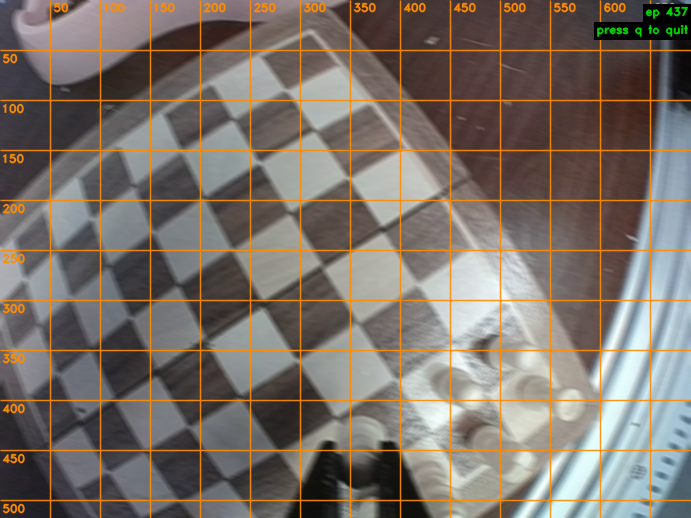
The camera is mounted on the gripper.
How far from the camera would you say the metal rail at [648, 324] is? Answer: 18.1 centimetres
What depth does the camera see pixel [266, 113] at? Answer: 16.5 centimetres
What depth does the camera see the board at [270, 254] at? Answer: 15.5 centimetres
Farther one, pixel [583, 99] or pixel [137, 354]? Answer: pixel [583, 99]
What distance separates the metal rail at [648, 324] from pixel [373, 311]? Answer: 18.5 centimetres
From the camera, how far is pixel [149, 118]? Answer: 16.4 centimetres
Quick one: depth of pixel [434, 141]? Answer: 16.5 centimetres
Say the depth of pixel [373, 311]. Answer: 15.4 centimetres
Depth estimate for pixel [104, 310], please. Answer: 14.9 centimetres
